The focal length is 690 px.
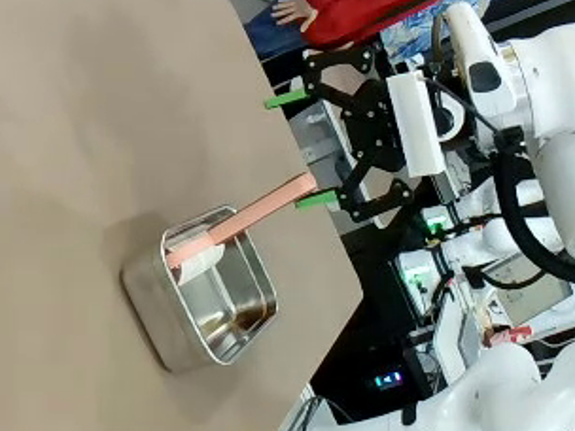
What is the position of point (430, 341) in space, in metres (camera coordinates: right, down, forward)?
(0.470, 0.410, 2.199)

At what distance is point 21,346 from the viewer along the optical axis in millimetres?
445

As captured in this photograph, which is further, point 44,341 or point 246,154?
point 246,154

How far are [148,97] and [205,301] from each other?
243mm

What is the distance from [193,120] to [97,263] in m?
0.331

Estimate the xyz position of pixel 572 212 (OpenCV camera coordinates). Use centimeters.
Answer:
(25.2, -0.6, 57.5)

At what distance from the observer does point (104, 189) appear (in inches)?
24.14

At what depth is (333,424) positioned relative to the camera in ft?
3.776

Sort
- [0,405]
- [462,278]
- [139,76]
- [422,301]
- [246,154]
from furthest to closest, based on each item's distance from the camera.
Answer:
[462,278] > [422,301] > [246,154] > [139,76] > [0,405]

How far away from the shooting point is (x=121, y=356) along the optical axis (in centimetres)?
54.0

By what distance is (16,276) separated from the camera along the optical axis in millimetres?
467

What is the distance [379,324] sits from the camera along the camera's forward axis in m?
2.183

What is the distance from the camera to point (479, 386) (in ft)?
3.312

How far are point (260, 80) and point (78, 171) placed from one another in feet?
1.984

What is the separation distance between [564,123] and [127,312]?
40.5 centimetres

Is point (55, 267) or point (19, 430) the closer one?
point (19, 430)

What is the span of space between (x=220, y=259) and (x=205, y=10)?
1.622 feet

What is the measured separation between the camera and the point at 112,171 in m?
0.639

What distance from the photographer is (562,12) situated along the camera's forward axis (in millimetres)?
4231

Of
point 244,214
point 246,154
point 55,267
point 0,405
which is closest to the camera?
point 0,405

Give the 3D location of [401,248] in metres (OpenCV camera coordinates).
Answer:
(0.376, 0.107, 2.239)

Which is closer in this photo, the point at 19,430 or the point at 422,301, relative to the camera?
the point at 19,430

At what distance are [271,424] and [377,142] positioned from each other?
33.3cm
